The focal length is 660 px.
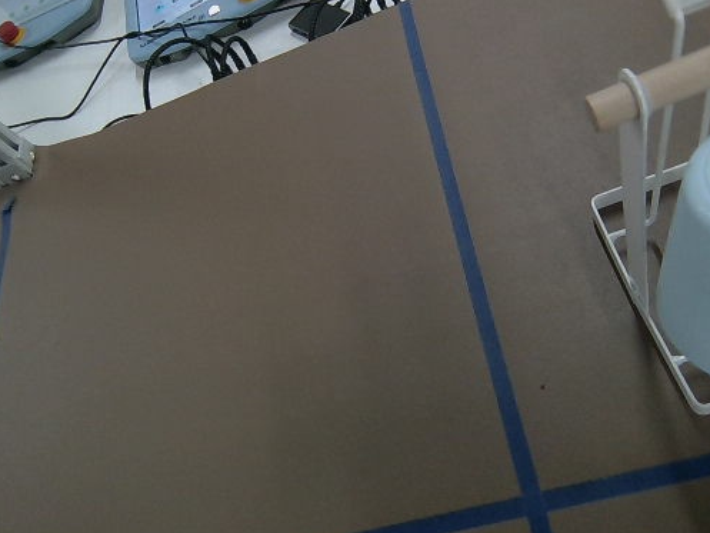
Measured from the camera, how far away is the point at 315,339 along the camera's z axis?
431 millimetres

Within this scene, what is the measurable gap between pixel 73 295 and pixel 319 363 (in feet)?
0.78

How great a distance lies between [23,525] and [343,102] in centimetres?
37.9

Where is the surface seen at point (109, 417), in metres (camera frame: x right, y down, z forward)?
(-0.172, 0.106, 0.466)

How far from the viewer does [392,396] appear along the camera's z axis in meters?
0.39

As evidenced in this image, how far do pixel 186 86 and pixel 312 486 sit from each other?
0.54 metres

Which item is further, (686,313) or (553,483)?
(553,483)

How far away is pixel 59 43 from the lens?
0.92 meters

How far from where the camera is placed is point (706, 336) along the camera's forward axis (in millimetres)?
245

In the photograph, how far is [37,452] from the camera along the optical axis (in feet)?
1.56

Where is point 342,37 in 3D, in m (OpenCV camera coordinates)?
(-0.011, -0.193, 0.551)

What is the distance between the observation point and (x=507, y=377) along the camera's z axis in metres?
0.37

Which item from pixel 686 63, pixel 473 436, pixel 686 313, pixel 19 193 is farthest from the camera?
pixel 19 193

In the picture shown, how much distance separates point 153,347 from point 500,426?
0.836 ft

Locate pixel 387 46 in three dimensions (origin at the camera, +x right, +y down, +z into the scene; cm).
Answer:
(2.6, -17.7, 52.6)

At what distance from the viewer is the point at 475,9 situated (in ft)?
1.67

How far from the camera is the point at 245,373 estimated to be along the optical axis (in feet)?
1.44

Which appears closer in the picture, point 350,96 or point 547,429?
point 547,429

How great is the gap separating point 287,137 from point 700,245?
0.36 metres

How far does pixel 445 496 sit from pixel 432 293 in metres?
0.12

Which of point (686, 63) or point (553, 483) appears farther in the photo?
point (553, 483)

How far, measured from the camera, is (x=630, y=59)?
1.427 ft

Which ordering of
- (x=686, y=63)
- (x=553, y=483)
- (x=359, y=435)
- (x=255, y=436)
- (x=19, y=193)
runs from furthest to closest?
(x=19, y=193) > (x=255, y=436) > (x=359, y=435) > (x=553, y=483) > (x=686, y=63)
